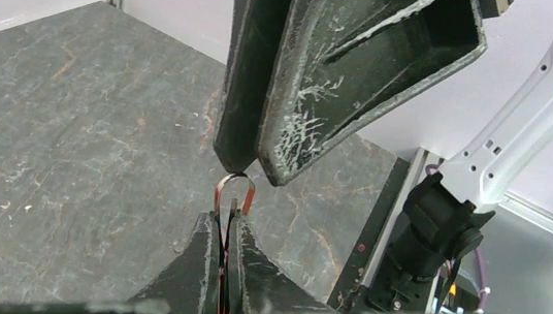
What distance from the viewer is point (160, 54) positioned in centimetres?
84.4

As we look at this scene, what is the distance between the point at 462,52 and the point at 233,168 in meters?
0.08

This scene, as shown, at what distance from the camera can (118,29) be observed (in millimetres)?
869

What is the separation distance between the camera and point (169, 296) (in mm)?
79

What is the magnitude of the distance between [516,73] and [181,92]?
543mm

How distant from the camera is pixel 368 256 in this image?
0.61m

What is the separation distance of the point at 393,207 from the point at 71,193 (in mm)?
468

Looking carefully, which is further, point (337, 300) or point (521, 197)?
point (521, 197)

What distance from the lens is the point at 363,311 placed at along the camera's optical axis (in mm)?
541

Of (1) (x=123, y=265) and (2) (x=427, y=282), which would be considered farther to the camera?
(2) (x=427, y=282)

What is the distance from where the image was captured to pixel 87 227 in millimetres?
504

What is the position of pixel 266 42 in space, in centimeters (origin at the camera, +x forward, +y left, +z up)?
(13.8, 0.3, 3.5)

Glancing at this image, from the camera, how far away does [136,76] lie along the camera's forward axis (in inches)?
30.10

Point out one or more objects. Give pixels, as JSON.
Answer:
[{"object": "keyring", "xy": [235, 189]}]

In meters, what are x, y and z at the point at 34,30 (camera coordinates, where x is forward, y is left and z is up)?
(0.779, 0.444, 0.233)

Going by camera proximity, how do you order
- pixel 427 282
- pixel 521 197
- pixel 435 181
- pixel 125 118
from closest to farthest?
pixel 435 181, pixel 427 282, pixel 125 118, pixel 521 197

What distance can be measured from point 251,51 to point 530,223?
0.80 meters

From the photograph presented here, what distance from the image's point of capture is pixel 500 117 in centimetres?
48.3
